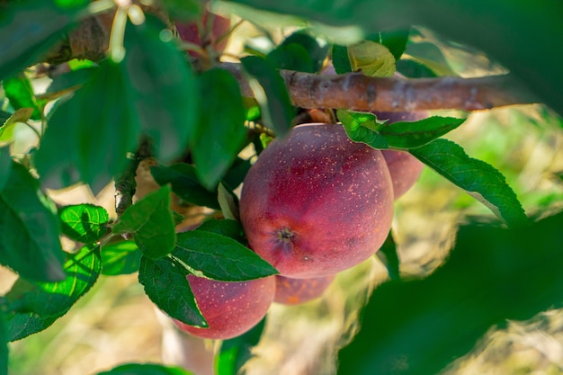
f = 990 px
Query: Which of the green leaf at [160, 87] and the blurred branch at [397, 93] is at the greater distance from the camera?
Result: The blurred branch is farther.
Query: Does the green leaf at [160, 87] measure wider than 0.08m across? Yes or no?
Result: no
Query: I need the width of the large red apple at [316, 201]. Answer in metres.
Result: 0.087m wide.
